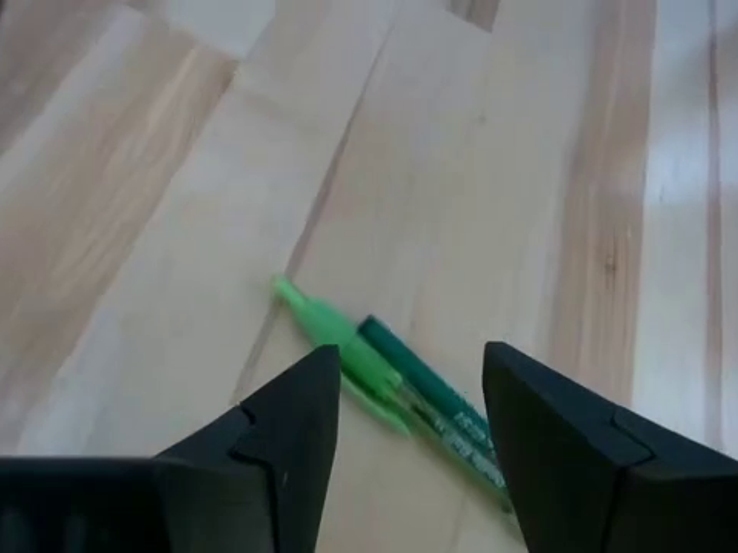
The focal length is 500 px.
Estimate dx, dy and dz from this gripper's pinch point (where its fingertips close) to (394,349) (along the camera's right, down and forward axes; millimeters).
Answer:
(-2, 2, 43)

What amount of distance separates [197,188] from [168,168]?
0.01 metres

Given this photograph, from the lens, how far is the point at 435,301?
0.17 meters

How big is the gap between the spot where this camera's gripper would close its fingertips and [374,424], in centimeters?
4.6

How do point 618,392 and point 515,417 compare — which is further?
point 618,392

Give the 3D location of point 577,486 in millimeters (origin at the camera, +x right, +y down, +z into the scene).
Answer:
(29, 29, 67)

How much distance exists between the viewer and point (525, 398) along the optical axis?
0.271 ft

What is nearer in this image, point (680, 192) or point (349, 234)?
point (349, 234)

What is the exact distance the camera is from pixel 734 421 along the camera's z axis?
192mm

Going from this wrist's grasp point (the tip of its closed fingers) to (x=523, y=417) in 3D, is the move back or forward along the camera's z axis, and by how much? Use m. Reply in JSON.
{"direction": "back", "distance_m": 0.026}

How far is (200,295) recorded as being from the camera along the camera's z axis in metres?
0.15

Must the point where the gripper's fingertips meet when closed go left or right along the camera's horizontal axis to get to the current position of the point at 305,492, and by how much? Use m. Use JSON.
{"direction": "left", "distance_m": 0.020}

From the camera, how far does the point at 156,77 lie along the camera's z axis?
168 mm

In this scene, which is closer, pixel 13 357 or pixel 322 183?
pixel 13 357

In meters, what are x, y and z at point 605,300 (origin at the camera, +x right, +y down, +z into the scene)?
(0.092, 0.009, 0.194)

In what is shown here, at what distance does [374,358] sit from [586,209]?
0.12 metres

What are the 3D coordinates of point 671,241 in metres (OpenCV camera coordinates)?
(0.133, -0.015, 0.218)

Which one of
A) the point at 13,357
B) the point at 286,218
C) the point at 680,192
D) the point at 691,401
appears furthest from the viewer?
the point at 680,192

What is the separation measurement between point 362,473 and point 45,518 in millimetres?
115

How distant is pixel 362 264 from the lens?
0.17 meters

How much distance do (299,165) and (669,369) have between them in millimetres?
160

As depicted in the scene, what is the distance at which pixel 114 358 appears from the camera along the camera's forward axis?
133 millimetres

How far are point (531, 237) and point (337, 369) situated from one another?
121mm

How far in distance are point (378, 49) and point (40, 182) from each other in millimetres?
134

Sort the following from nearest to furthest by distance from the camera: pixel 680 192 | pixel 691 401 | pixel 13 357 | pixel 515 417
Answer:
pixel 515 417 < pixel 13 357 < pixel 691 401 < pixel 680 192

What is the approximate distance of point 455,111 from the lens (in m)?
0.21

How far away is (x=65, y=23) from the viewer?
0.17 metres
